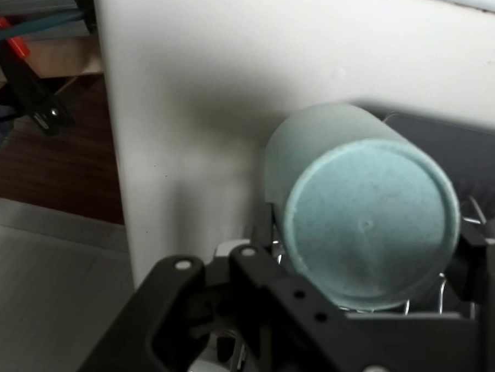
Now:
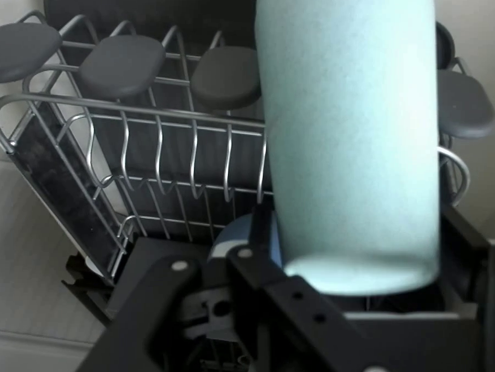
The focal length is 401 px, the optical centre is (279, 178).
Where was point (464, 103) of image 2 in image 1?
out of view
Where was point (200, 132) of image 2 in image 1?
hidden
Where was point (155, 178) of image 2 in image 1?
hidden
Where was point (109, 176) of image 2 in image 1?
hidden
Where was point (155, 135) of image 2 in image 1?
hidden
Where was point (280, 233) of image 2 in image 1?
moved
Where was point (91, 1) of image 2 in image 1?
hidden
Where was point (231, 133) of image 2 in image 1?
hidden
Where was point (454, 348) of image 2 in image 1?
on the gripper
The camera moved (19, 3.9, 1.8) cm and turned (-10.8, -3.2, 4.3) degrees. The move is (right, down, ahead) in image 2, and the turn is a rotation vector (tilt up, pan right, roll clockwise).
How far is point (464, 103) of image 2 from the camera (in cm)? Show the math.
Same point in image 1: out of view, so can't triangulate
Estimated depth ~ 22.1 cm
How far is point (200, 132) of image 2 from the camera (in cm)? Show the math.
Same point in image 1: hidden, so can't triangulate
Estimated depth ~ 36.7 cm
